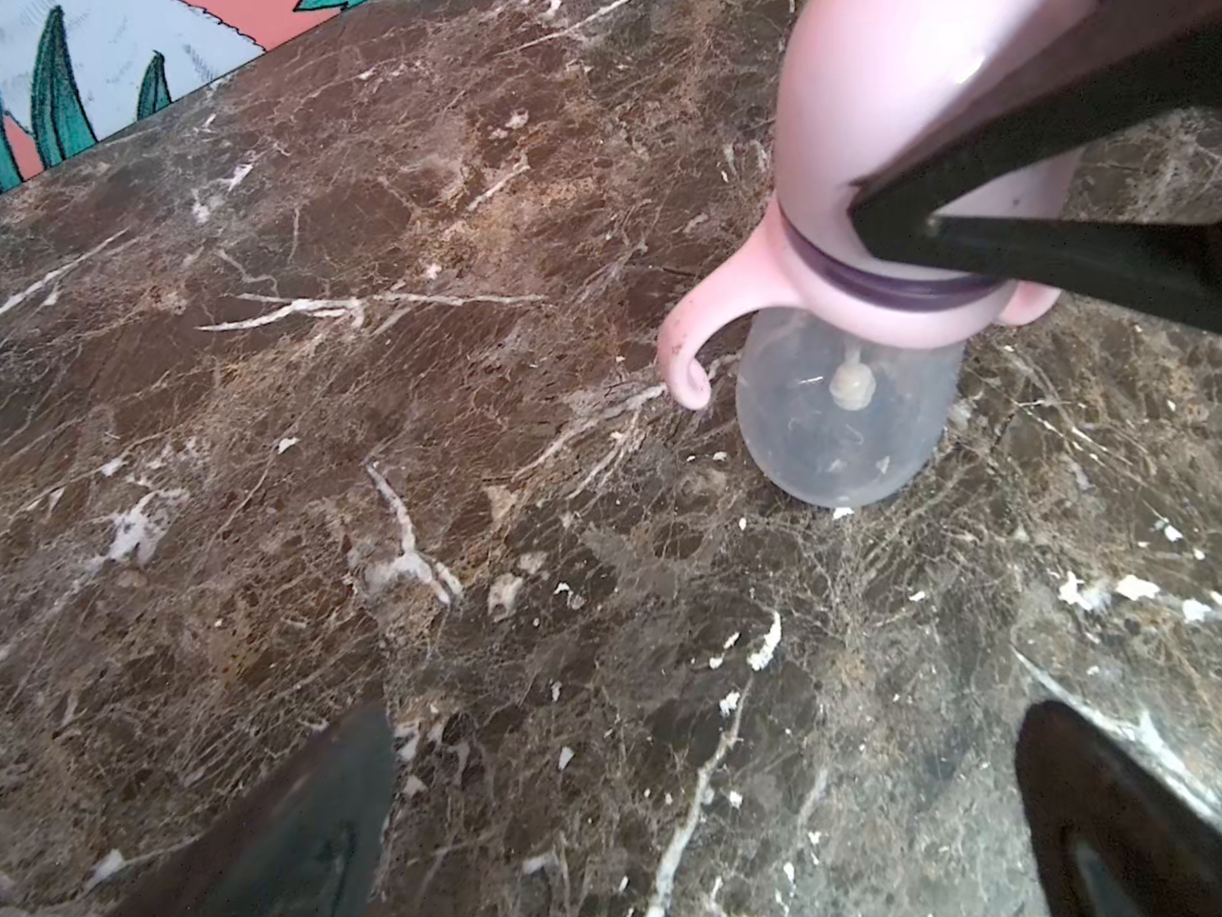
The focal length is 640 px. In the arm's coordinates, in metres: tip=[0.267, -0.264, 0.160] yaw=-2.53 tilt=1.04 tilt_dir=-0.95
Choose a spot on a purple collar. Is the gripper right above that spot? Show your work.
Purple collar: pixel (876, 292)
Going straight down, the gripper lands at: (705, 775)
Offset right in the image ≈ 0.040 m
Offset up in the image ≈ 0.081 m
Image right, in the arm's axes = (cos(yaw), sin(yaw)) = (cos(-2.53), sin(-2.53)) = (-0.819, -0.574)
Image up, in the arm's axes = (-sin(yaw), cos(yaw)) = (0.574, -0.819)
Move = offset right × image right + offset up × image up = 0.040 × (-0.819, -0.574) + 0.081 × (0.574, -0.819) = (0.014, -0.089) m
Goal = tip + move = (0.267, -0.264) + (0.014, -0.089) = (0.281, -0.353) m
Distance to move = √(0.014² + (-0.089)²) = 0.090 m
Lined up (within 0.02 m)? 0.090 ≥ 0.02, so no
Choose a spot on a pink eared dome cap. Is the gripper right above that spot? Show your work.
Pink eared dome cap: pixel (904, 81)
Going straight down, the gripper lands at: (705, 775)
Offset right in the image ≈ 0.038 m
Offset up in the image ≈ 0.092 m
Image right, in the arm's axes = (cos(yaw), sin(yaw)) = (cos(-2.53), sin(-2.53)) = (-0.819, -0.574)
Image up, in the arm's axes = (-sin(yaw), cos(yaw)) = (0.574, -0.819)
Move = offset right × image right + offset up × image up = 0.038 × (-0.819, -0.574) + 0.092 × (0.574, -0.819) = (0.022, -0.097) m
Goal = tip + move = (0.267, -0.264) + (0.022, -0.097) = (0.289, -0.361) m
Distance to move = √(0.022² + (-0.097)²) = 0.099 m
Lined up (within 0.02 m)? 0.099 ≥ 0.02, so no
